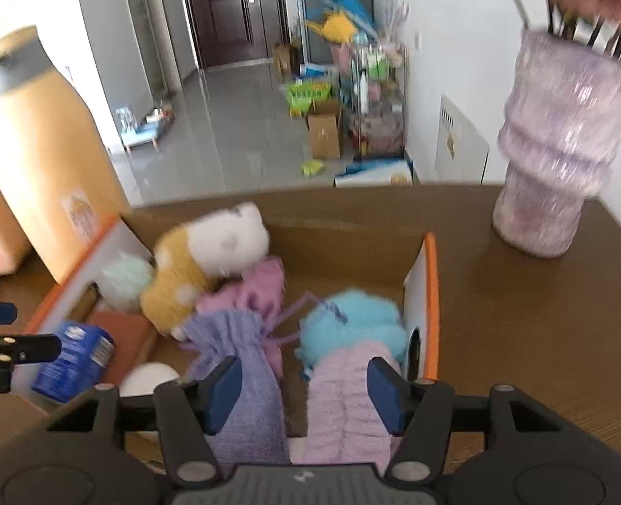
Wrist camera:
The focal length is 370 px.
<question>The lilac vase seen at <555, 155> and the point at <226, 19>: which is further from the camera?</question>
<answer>the point at <226, 19></answer>
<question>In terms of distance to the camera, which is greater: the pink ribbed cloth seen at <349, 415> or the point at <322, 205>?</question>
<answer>the point at <322, 205></answer>
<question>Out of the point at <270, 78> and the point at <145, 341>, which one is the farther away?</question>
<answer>the point at <270, 78></answer>
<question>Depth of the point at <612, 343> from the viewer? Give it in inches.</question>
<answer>10.5 inches</answer>
